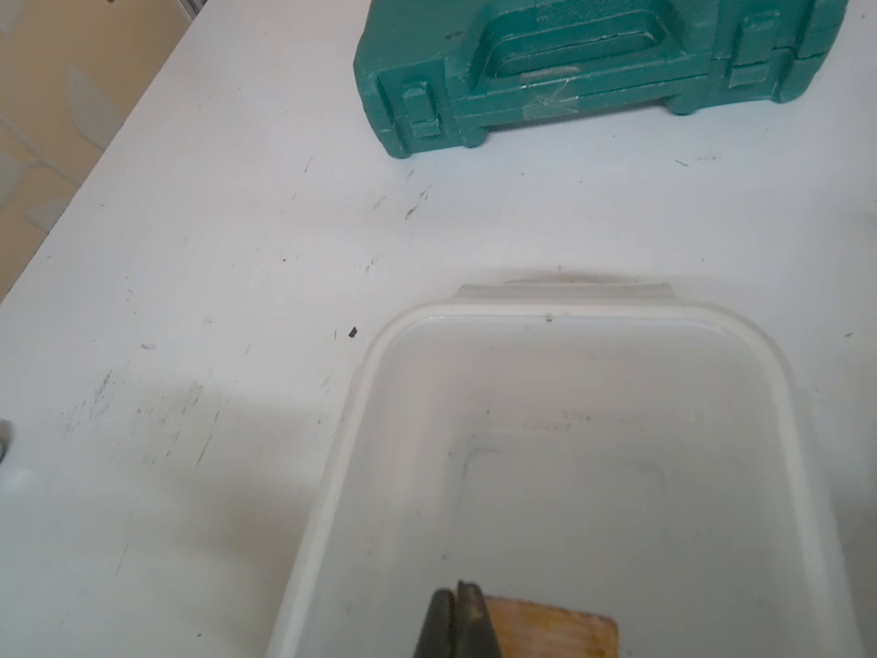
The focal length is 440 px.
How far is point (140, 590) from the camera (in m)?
0.210
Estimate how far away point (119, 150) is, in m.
0.391
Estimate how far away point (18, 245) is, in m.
0.403
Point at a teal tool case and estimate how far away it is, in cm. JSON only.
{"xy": [476, 54], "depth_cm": 23.9}
